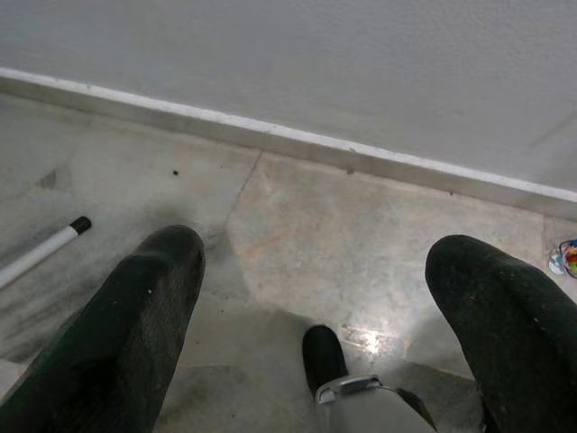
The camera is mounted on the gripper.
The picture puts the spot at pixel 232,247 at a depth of 688 mm.
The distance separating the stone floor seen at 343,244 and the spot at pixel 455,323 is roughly 596 mm.
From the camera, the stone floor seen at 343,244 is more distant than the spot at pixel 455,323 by 592 mm.
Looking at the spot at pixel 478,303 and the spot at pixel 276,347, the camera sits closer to the spot at pixel 478,303.
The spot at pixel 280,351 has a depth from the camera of 645 mm.
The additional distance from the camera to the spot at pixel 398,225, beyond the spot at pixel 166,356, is 612 mm.
